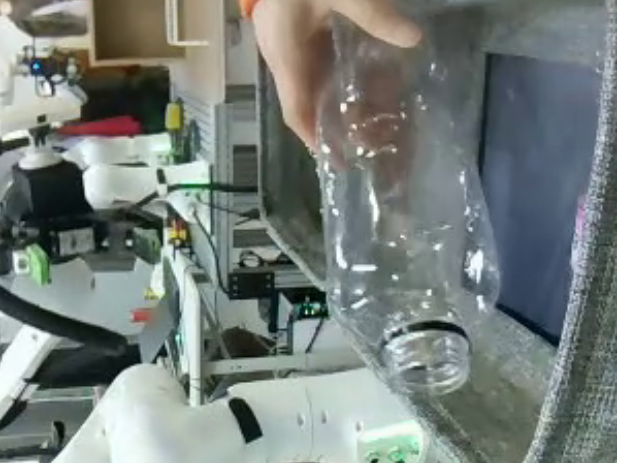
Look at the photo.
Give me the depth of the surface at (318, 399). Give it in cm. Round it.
89 cm

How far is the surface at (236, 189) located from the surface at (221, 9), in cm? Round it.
52 cm

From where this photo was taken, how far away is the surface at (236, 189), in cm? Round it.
212 cm

